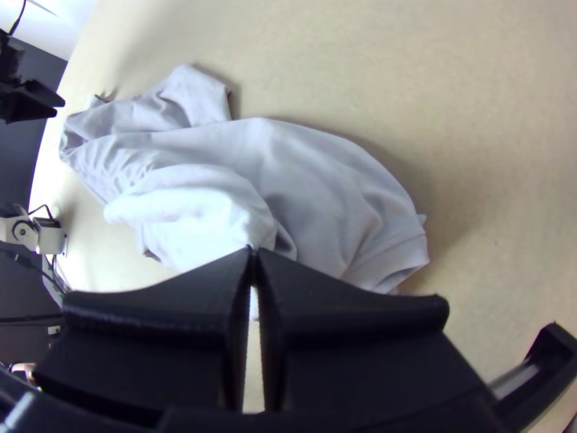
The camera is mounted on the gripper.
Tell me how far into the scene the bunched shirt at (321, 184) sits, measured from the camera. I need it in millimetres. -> ~211 millimetres.
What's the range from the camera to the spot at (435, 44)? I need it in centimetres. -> ~20.8 centimetres.
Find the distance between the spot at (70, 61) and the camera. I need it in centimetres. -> ~47.6 centimetres.
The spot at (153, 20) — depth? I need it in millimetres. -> ~349 millimetres.
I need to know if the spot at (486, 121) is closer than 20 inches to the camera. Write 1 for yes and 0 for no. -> 1
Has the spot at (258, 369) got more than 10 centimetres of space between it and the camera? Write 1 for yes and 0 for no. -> 1
